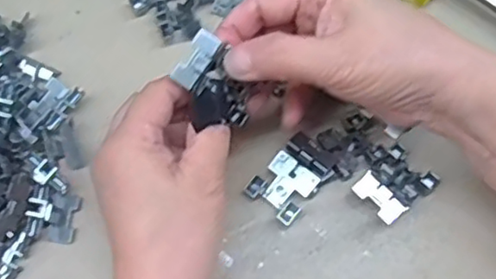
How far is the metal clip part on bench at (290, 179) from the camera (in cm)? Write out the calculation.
Edges: (311, 138), (252, 200)
Actual size ≈ 4.7 cm
Size in pixels = √((311 - 252)² + (200 - 138)²) = 86 px
Focal length ≈ 630 px
Distance from the camera = focal length × actual size / size in pixels = 630 × 4.7 / 86 = 34.4 cm
